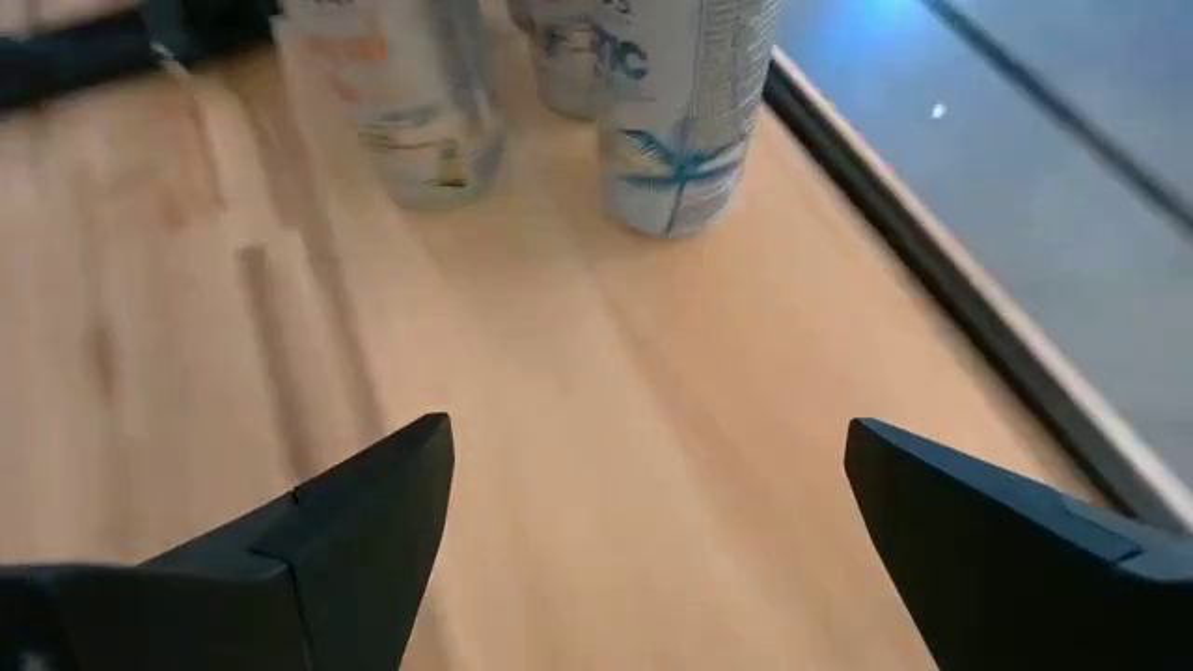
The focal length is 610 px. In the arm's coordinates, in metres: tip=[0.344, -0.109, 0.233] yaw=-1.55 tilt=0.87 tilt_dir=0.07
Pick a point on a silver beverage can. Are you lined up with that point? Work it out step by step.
Silver beverage can: at (681, 47)
Spot straight below the gripper: (656, 537)
Error right in the picture ≈ 0.008 m
Error up in the picture ≈ 0.110 m
Picture right, in the arm's axes = (cos(yaw), sin(yaw)) = (cos(-1.55), sin(-1.55)) = (0.021, -1.000)
Picture up, in the arm's axes = (-sin(yaw), cos(yaw)) = (1.000, 0.021)
Move = error right · picture right + error up · picture up = 0.008 · (0.021, -1.000) + 0.110 · (1.000, 0.021) = (0.110, -0.006) m
Target = tip + move = (0.344, -0.109) + (0.110, -0.006) = (0.454, -0.115) m
Length of the move = √(0.110² + (-0.006)²) = 0.110 m
Lined up (within 0.02 m)? 0.110 ≥ 0.02, so no
